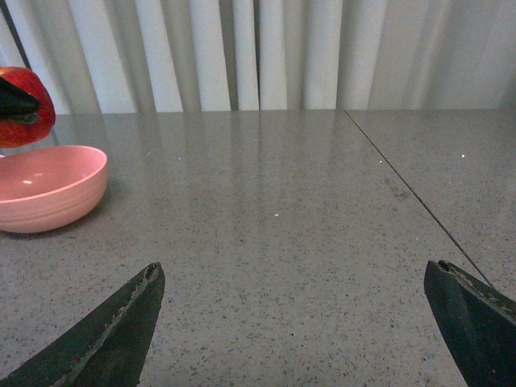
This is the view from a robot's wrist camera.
Input: how far from the bowl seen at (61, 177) are the gripper tips right now
(Unit: centimetres) A rough figure will do. Reply in plain English.
Output: The bowl sits 38 centimeters from the gripper's fingertips.
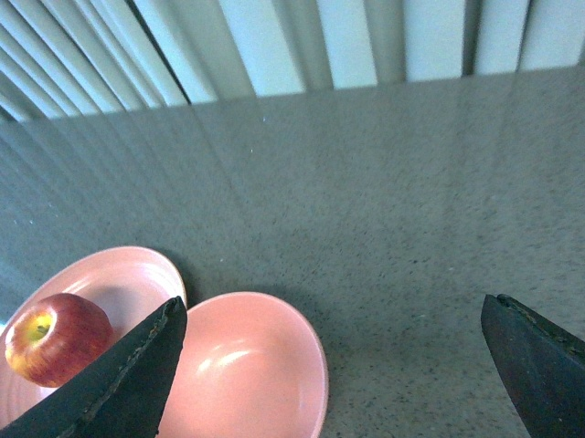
Input: how far from the plate seen at (129, 280) are the gripper tips right now
(Unit: centimetres) A rough figure will do. Reply in plain English.
Output: The plate seen at (129, 280) sits 34 centimeters from the gripper's fingertips.
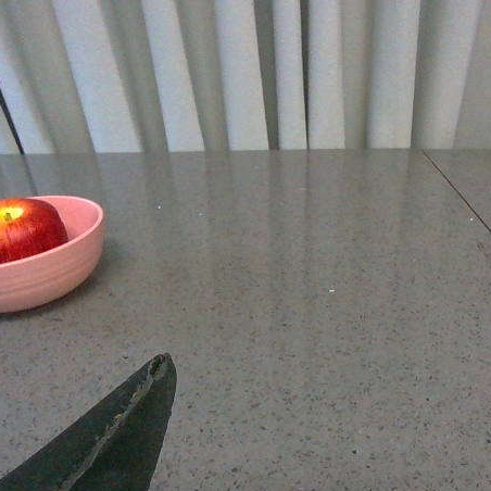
Input: how far from the bowl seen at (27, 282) are the gripper tips right now
(Unit: centimetres) A rough figure will do. Reply in plain English.
Output: The bowl sits 27 centimeters from the gripper's fingertips.
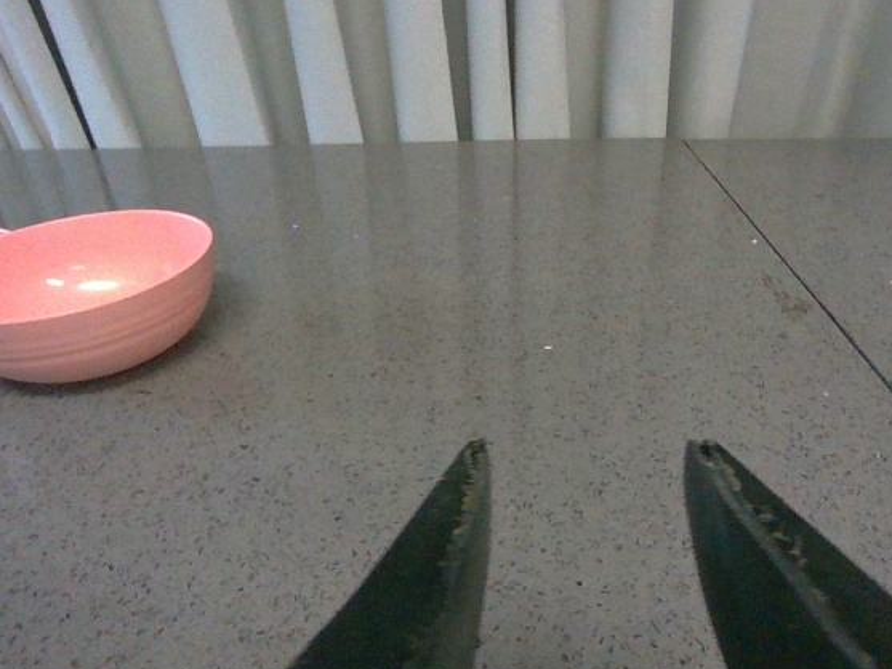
Input: how far from the bowl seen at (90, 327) are the gripper tips right now
(Unit: centimetres) A rough figure will do. Reply in plain English.
Output: The bowl sits 27 centimeters from the gripper's fingertips.
